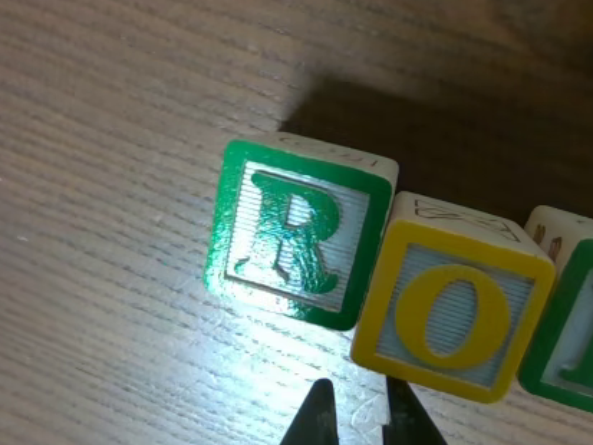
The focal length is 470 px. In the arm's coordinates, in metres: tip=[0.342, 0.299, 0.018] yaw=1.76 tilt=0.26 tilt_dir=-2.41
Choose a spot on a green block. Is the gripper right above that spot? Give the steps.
Green block: pixel (303, 191)
Spot straight below the gripper: (359, 359)
Error right in the picture ≈ -0.006 m
Error up in the picture ≈ 0.046 m
Picture right, in the arm's axes = (cos(yaw), sin(yaw)) = (cos(1.76), sin(1.76)) = (-0.188, 0.982)
Picture up, in the arm's axes = (-sin(yaw), cos(yaw)) = (-0.982, -0.188)
Move = error right * picture right + error up * picture up = -0.006 * (-0.188, 0.982) + 0.046 * (-0.982, -0.188) = (-0.044, -0.015) m
Goal = tip + move = (0.342, 0.299) + (-0.044, -0.015) = (0.298, 0.284) m
Distance to move = sqrt((-0.044)^2 + (-0.015)^2) = 0.046 m
Lined up (within 0.02 m)? 0.046 >= 0.02, so no
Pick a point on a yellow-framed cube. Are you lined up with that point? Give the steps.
Yellow-framed cube: pixel (463, 274)
Spot straight below the gripper: (359, 359)
Error right in the picture ≈ 0.022 m
Error up in the picture ≈ 0.033 m
Picture right, in the arm's axes = (cos(yaw), sin(yaw)) = (cos(1.76), sin(1.76)) = (-0.188, 0.982)
Picture up, in the arm's axes = (-sin(yaw), cos(yaw)) = (-0.982, -0.188)
Move = error right * picture right + error up * picture up = 0.022 * (-0.188, 0.982) + 0.033 * (-0.982, -0.188) = (-0.037, 0.015) m
Goal = tip + move = (0.342, 0.299) + (-0.037, 0.015) = (0.305, 0.314) m
Distance to move = sqrt((-0.037)^2 + 0.015^2) = 0.040 m
Lined up (within 0.02 m)? 0.040 >= 0.02, so no
